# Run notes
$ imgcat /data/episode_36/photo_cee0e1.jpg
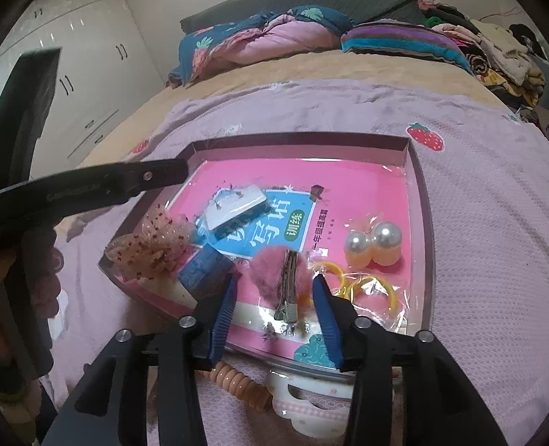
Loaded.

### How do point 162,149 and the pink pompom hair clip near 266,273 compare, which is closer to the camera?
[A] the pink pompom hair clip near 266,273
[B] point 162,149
[A] the pink pompom hair clip near 266,273

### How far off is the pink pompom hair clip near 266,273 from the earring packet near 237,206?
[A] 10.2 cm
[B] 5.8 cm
[A] 10.2 cm

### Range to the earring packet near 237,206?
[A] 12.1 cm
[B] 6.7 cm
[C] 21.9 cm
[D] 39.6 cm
[C] 21.9 cm

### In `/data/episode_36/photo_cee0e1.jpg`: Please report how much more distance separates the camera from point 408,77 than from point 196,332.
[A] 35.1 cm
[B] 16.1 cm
[A] 35.1 cm

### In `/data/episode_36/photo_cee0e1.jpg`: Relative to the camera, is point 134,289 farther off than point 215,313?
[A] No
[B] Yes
[B] Yes

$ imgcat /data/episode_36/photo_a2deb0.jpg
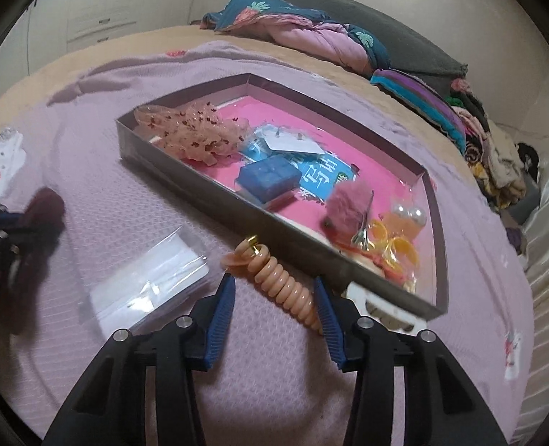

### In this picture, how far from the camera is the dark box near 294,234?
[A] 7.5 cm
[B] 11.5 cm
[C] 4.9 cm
[B] 11.5 cm

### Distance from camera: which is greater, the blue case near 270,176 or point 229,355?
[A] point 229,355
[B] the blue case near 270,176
[B] the blue case near 270,176

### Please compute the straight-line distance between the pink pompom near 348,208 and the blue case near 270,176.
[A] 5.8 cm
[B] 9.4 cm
[A] 5.8 cm

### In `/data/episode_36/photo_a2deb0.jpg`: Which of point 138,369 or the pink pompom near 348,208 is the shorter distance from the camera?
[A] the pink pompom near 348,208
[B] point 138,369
[B] point 138,369

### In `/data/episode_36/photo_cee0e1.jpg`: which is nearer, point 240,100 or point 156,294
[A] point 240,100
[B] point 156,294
[B] point 156,294

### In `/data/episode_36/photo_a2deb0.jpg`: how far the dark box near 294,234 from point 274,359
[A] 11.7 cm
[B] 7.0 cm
[B] 7.0 cm

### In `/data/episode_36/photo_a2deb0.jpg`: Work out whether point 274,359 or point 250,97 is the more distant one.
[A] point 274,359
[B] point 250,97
[B] point 250,97

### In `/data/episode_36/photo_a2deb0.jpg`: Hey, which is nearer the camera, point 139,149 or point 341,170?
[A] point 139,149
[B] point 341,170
[A] point 139,149

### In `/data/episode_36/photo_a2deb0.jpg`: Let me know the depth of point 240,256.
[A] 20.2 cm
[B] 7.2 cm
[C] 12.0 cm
[C] 12.0 cm

